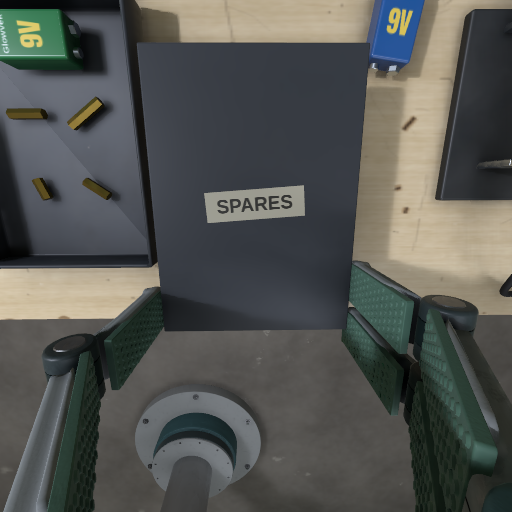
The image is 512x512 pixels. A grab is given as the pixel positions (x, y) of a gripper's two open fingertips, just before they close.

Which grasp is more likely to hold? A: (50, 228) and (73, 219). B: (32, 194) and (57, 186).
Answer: B

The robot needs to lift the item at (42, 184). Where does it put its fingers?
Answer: [[29, 163], [60, 214]]

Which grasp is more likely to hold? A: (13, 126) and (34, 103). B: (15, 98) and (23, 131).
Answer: B

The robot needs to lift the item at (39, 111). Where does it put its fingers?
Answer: [[25, 91], [34, 137]]

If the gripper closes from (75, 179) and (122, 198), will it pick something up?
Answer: Yes

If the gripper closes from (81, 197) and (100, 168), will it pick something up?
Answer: Yes

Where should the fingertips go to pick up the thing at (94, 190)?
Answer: [[91, 205], [108, 171]]

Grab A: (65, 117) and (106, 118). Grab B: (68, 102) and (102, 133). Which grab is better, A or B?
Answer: B

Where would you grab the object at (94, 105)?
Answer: [[73, 95], [103, 133]]

